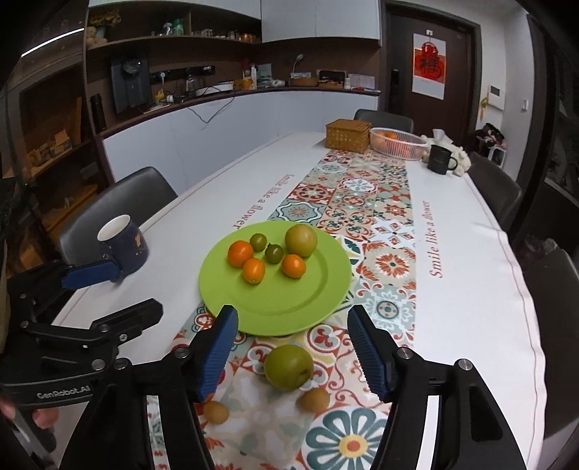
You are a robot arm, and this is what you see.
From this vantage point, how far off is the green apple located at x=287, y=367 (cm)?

18.4 centimeters.

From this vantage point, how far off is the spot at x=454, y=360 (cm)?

20.3 centimeters.

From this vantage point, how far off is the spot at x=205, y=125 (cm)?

108.1 centimeters.

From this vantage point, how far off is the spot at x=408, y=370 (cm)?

6.4 centimeters.

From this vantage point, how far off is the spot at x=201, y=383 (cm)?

6.4 centimeters.

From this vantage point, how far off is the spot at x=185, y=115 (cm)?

93.0 centimeters.

